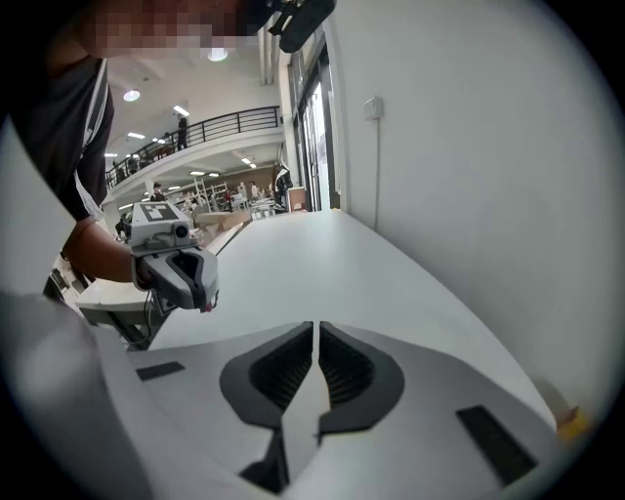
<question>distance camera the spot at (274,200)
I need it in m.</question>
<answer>4.134 m</answer>
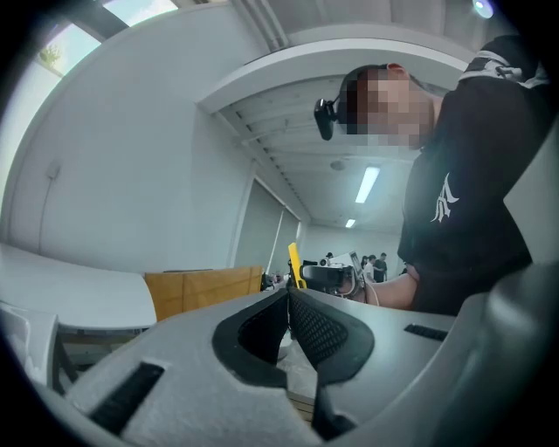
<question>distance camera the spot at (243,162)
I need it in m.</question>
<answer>1.772 m</answer>
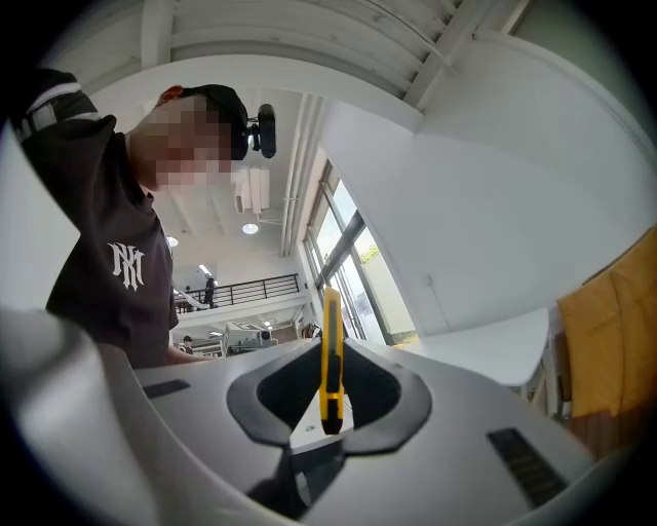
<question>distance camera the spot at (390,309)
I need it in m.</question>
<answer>2.266 m</answer>
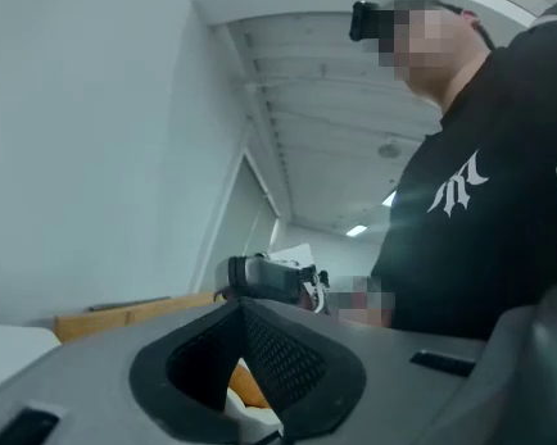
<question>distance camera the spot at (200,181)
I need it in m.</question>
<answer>1.270 m</answer>
